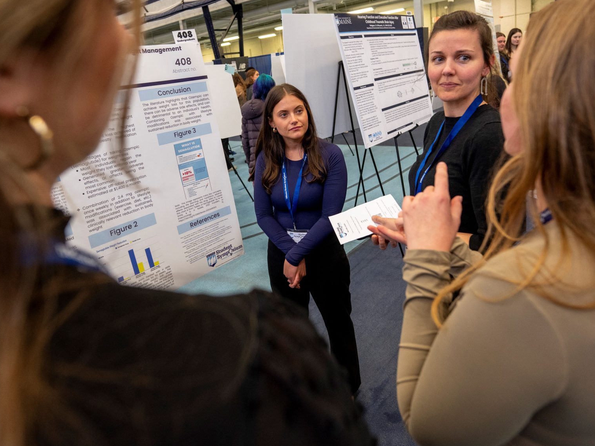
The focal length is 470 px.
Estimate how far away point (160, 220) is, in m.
1.32
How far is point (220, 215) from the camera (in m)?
1.46
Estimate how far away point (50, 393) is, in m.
0.35
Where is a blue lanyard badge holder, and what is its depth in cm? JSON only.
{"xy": [443, 143], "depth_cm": 107.5}
